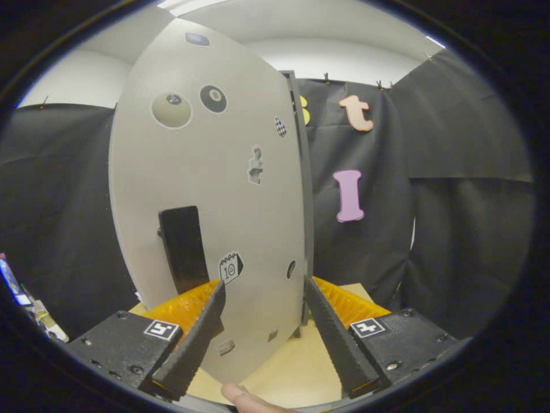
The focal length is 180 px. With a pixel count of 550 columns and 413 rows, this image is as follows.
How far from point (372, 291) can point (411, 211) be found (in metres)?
0.603

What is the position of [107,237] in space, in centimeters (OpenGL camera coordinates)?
(-100.5, -21.3, -74.7)

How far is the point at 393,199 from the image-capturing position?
0.842 meters

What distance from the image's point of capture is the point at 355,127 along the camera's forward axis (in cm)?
81.4

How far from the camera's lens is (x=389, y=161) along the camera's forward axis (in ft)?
2.670

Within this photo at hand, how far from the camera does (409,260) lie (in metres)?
0.831

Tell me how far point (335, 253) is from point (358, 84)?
112.6 cm

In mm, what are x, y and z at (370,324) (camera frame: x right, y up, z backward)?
(54, -71, -68)

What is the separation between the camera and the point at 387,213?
2.830 ft

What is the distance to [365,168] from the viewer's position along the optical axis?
2.788 ft

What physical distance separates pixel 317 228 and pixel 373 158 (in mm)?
519

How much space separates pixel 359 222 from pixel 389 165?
0.389 meters

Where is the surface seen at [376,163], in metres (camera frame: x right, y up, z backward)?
(0.531, 0.253, -0.833)

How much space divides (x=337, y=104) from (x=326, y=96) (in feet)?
0.267

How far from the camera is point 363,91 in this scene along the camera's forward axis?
2.466 ft

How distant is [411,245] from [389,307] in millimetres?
544

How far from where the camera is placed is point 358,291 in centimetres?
75.2

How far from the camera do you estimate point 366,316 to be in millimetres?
82
